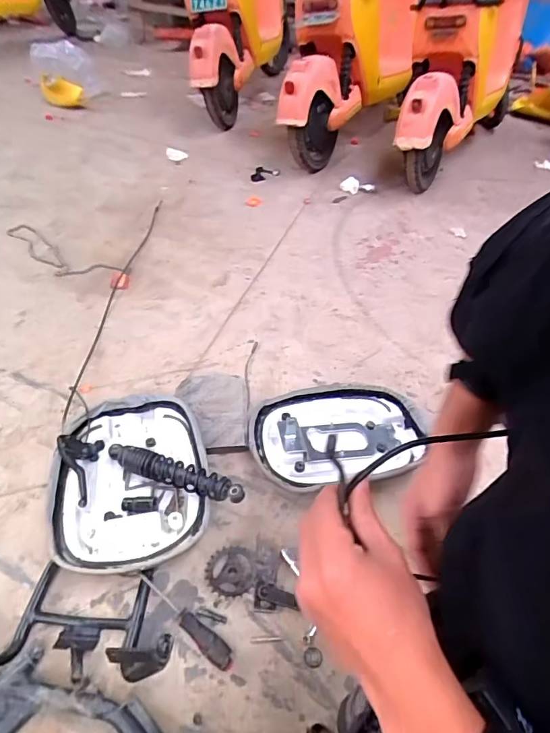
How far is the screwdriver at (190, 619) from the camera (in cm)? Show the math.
Opposite edges: (139, 573), (231, 666)
Physical size parallel to the image plane ≈ 20.2 cm
Apparent size = √((231 − 139)² + (666 − 573)²) = 131 px
Focal length ≈ 460 px
Distance from the camera = focal length × physical size / apparent size = 460 × 20.2 / 131 = 70.9 cm
